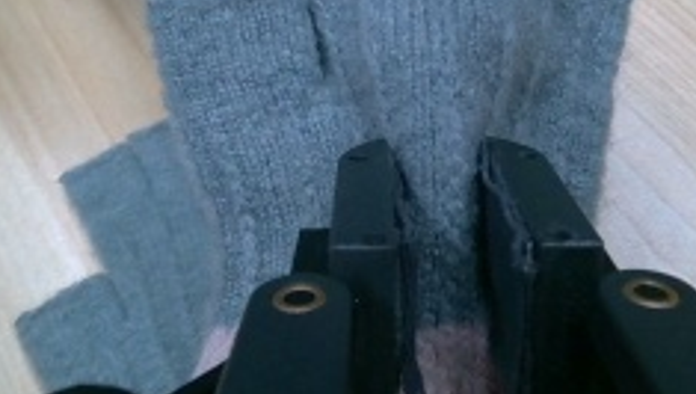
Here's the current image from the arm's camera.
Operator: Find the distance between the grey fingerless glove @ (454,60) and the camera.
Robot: about 0.100 m
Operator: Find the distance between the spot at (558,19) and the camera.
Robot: about 0.118 m
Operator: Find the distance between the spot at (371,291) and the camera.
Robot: about 0.075 m
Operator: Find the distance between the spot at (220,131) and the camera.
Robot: about 0.120 m
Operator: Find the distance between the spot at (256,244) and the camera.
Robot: about 0.119 m
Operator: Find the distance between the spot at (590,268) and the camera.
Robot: about 0.072 m
